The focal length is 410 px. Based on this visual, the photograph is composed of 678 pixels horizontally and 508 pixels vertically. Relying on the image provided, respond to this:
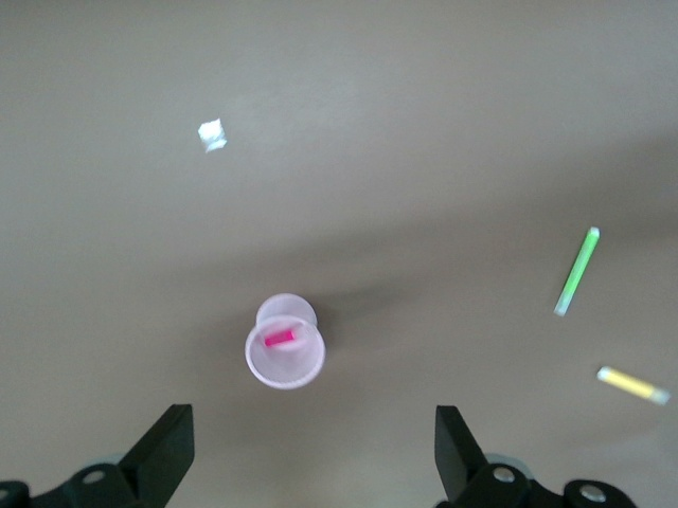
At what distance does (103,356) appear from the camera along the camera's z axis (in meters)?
0.549

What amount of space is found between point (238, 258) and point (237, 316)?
0.081m

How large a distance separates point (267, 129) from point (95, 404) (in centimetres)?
44.2

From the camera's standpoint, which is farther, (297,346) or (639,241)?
(639,241)

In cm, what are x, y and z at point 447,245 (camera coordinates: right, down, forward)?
(14.6, -1.9, 57.0)

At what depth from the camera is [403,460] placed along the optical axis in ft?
2.089

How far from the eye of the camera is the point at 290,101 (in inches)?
20.01

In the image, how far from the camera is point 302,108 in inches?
20.14

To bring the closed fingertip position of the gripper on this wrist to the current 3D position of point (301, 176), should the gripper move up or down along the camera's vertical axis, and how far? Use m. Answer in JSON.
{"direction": "up", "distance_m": 0.168}

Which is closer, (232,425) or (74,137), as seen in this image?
(74,137)

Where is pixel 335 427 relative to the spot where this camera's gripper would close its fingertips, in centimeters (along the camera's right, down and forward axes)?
(0.0, 18.9, 44.7)

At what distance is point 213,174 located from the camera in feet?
1.695

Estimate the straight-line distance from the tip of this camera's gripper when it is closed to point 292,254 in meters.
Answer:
0.395

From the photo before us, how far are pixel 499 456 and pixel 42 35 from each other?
0.847 metres

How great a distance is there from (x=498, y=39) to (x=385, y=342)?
16.92 inches

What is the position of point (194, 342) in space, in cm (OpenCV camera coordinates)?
(-20.2, 11.5, 56.0)

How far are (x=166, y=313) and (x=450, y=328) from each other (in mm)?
397

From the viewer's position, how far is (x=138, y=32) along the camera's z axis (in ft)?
1.553

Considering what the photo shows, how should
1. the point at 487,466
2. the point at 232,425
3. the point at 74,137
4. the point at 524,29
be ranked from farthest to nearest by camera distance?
the point at 232,425
the point at 524,29
the point at 74,137
the point at 487,466

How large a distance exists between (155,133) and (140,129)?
18 mm

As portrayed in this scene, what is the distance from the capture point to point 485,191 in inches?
22.05

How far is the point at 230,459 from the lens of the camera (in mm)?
603

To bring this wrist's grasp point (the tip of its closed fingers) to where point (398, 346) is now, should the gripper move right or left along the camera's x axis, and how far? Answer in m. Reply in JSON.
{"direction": "right", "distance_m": 0.092}

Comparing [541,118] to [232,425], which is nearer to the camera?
[541,118]

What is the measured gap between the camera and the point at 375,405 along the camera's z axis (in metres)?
0.611

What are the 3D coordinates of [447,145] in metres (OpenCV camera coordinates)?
(0.139, -0.150, 0.541)

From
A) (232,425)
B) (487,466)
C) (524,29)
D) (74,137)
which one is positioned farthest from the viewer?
(232,425)
